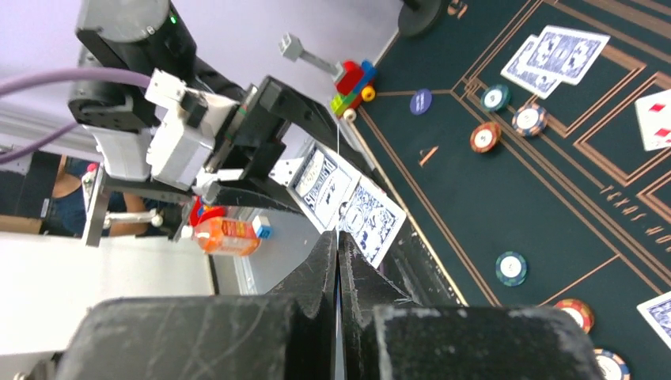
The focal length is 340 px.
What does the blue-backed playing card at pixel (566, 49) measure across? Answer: 3.3 in.
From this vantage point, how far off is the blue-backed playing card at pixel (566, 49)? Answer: 18.1 in.
